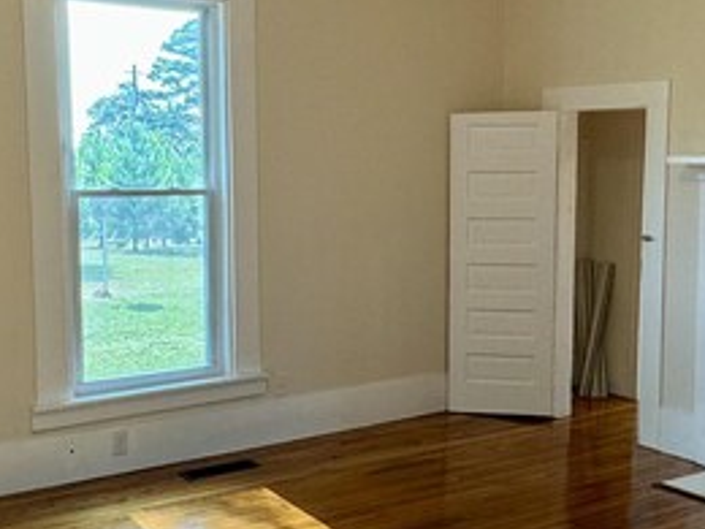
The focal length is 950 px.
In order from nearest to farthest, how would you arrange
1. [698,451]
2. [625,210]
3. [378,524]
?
1. [378,524]
2. [698,451]
3. [625,210]

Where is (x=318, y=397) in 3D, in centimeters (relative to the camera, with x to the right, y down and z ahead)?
(-18, 73, 519)

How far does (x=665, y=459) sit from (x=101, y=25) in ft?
11.3

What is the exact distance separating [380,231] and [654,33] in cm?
178

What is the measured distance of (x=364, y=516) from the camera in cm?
397

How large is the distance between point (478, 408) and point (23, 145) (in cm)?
294

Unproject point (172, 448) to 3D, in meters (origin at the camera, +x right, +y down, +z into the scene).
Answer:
(-0.88, 0.91, 4.70)

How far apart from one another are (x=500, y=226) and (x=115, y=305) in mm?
2222

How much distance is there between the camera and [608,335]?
20.3 feet

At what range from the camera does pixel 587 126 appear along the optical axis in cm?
629

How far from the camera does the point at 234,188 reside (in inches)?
189

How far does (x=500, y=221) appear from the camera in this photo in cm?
549

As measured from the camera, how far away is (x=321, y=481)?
14.5 feet

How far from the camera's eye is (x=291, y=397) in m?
5.09

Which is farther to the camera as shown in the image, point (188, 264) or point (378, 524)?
point (188, 264)

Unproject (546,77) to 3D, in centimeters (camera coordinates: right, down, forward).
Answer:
(113, -108, 552)

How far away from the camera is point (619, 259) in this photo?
20.0ft

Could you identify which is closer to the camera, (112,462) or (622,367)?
(112,462)

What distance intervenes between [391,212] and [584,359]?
180 cm

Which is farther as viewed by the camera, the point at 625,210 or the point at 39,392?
the point at 625,210

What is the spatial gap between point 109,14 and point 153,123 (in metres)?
0.53

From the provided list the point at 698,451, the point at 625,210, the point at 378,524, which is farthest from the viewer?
the point at 625,210

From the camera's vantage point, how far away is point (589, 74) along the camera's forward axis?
526 centimetres
